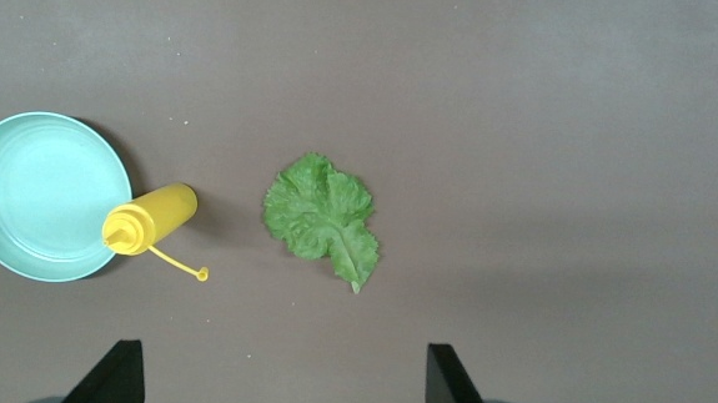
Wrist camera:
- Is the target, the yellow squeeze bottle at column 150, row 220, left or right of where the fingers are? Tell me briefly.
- I'm going with left.
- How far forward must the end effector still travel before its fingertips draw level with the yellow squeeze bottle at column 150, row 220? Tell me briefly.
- 26.7 cm or so.
